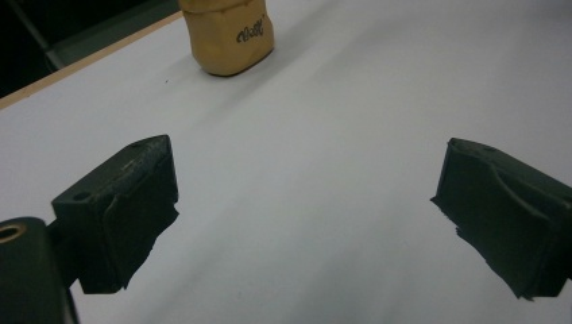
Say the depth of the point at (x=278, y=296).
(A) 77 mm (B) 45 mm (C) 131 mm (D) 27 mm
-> C
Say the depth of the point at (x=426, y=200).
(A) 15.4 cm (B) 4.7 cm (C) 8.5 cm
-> A
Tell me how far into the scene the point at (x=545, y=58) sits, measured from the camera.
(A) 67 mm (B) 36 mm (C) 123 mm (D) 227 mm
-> D
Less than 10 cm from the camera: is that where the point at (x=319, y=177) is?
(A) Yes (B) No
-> B
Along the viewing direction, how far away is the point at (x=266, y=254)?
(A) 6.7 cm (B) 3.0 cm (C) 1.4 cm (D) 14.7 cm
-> D
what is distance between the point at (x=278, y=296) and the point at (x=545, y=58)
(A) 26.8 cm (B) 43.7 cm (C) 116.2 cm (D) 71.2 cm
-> A
